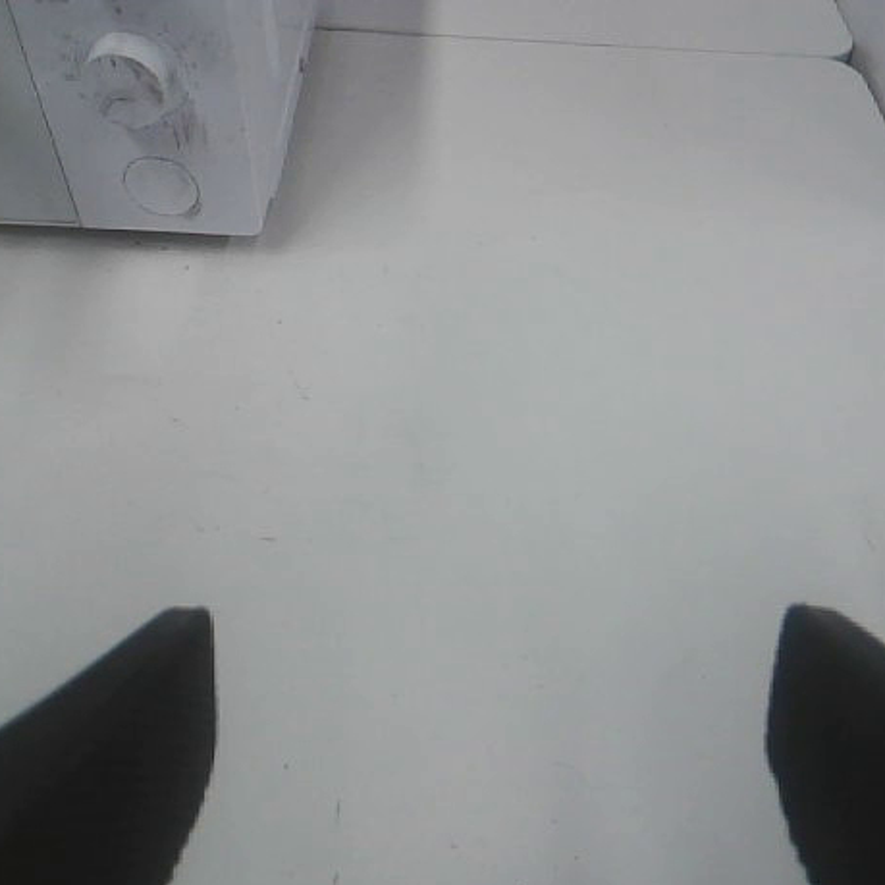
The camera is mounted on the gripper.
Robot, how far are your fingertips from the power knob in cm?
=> roughly 38.1 cm
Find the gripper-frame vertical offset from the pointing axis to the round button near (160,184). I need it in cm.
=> It's 1.3 cm up.
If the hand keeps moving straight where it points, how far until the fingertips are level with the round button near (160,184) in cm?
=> About 39.5 cm along the axis.
